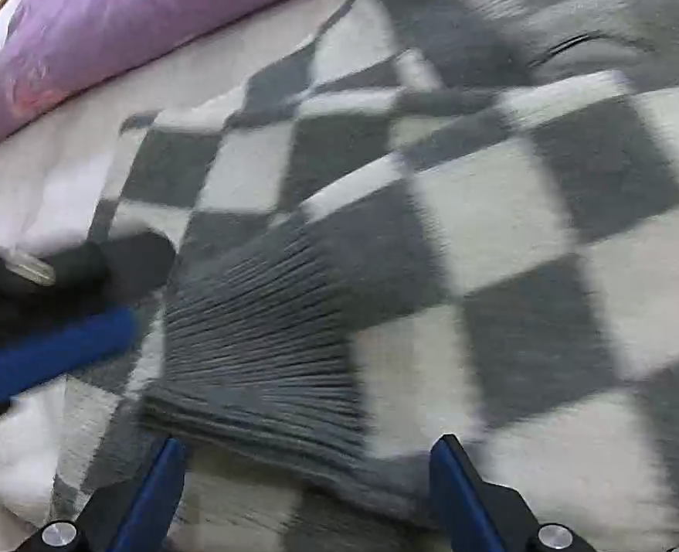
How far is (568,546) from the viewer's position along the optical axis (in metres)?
0.069

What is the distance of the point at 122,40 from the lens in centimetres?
45.1

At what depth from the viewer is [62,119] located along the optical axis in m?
0.503

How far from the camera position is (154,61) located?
0.453 meters

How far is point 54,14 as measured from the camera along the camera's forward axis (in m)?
0.527

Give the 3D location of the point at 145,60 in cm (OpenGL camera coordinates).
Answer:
(-20.6, 24.1, -45.4)

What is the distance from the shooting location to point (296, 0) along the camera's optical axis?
1.270 feet

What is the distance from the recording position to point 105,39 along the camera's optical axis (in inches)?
18.17

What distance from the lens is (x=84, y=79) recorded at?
0.481 metres

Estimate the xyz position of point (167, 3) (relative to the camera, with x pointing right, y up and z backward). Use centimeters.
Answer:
(-17.7, 29.8, -42.8)

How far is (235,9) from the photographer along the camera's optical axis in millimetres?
412
